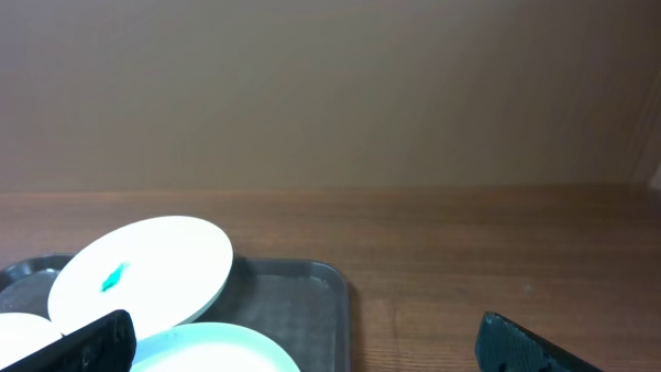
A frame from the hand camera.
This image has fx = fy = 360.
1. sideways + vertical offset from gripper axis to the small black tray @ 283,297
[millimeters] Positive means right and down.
(-25, 182)
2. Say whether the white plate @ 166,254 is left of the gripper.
Yes
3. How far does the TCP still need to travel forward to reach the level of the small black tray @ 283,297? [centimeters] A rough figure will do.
23
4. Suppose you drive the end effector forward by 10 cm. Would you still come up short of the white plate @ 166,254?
Yes
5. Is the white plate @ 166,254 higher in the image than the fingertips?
Yes
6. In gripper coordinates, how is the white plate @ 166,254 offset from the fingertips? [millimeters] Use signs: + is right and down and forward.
(-171, 172, 291)
